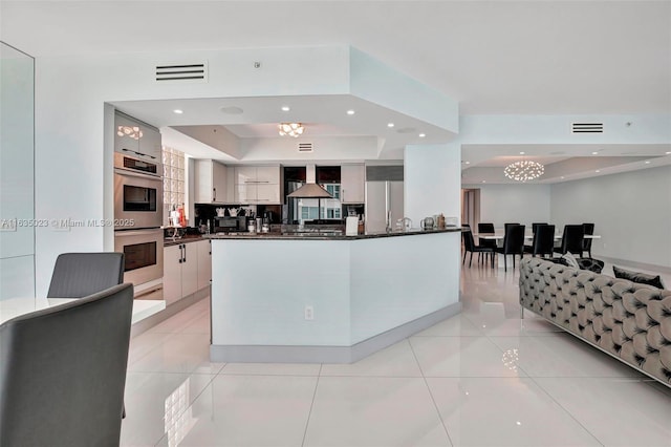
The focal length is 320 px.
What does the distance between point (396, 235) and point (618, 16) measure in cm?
237

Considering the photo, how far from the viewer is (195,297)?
4.66 metres

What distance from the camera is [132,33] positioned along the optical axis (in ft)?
8.29

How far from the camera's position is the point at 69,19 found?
236 cm

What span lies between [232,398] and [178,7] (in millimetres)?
2735

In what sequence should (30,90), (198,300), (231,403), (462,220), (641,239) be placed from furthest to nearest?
(462,220) → (641,239) → (198,300) → (30,90) → (231,403)

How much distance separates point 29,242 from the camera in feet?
9.67

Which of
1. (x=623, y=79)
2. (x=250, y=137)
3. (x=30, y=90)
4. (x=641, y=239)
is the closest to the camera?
(x=30, y=90)

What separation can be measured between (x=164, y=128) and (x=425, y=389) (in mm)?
3943

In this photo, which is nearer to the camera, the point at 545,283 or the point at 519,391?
the point at 519,391

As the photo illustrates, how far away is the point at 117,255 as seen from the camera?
6.51 feet

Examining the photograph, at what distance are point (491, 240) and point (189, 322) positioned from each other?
7.79 metres

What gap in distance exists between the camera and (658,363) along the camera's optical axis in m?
2.09

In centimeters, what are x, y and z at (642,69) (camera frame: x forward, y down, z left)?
(325, -157, -314)

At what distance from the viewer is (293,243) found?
2.72 meters

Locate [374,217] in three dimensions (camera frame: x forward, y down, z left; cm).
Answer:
(611, -11, -76)

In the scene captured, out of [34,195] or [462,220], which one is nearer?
[34,195]

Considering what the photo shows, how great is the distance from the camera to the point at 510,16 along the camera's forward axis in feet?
7.73

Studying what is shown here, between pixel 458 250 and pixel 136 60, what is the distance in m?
4.05

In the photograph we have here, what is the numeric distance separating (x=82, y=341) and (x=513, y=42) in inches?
135

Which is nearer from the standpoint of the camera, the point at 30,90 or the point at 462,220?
the point at 30,90

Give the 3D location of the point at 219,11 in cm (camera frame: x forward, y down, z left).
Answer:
(227, -151, 83)

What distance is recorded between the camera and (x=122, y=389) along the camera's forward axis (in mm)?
1054
